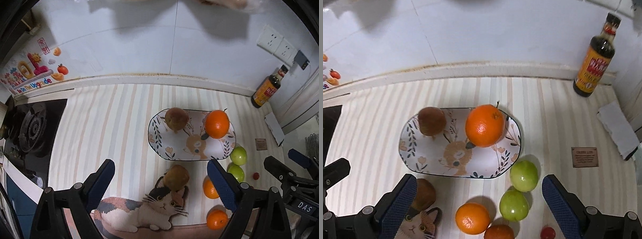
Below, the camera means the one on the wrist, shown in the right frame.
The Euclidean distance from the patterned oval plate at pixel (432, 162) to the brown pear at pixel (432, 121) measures nine centimetres.
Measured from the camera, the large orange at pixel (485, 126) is thirty centimetres away.
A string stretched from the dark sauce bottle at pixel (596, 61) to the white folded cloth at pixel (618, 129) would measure nineteen centimetres.
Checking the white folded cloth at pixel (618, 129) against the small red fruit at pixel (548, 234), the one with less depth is the small red fruit.
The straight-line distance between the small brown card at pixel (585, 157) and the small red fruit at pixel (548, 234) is nineteen centimetres.
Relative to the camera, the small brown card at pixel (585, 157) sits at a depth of thirty-two centimetres.
